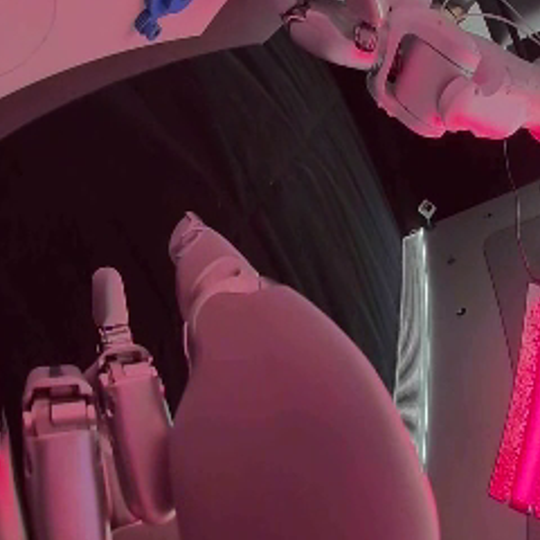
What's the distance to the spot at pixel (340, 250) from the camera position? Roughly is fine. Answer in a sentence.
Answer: The range from the camera to the spot at pixel (340, 250) is 1.6 m.
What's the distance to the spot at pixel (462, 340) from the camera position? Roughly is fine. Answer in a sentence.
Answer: The range from the camera to the spot at pixel (462, 340) is 1.9 m.
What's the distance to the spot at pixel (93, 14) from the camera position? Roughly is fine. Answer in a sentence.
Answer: The range from the camera to the spot at pixel (93, 14) is 0.2 m.
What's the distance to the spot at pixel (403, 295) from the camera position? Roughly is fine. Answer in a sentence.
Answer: The range from the camera to the spot at pixel (403, 295) is 2.6 m.
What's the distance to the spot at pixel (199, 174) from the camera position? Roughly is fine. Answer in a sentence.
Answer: The range from the camera to the spot at pixel (199, 174) is 0.8 m.
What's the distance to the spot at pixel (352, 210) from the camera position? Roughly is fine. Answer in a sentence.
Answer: The range from the camera to the spot at pixel (352, 210) is 1.9 m.
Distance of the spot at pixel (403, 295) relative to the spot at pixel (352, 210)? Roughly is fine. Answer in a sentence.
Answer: In the real scene, the spot at pixel (352, 210) and the spot at pixel (403, 295) are separated by 1.0 m, point to point.
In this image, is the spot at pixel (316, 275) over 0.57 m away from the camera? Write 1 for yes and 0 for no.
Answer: 1
